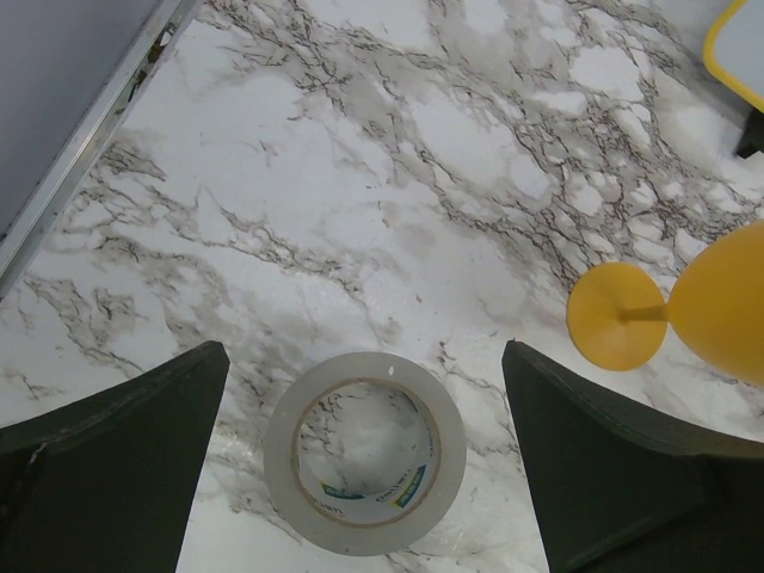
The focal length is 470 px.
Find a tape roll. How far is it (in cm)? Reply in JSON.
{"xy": [375, 524], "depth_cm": 24.8}
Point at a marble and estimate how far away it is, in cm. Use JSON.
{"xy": [396, 176], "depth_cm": 31.3}
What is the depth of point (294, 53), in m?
0.312
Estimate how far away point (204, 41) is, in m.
0.306
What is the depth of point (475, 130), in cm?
32.3
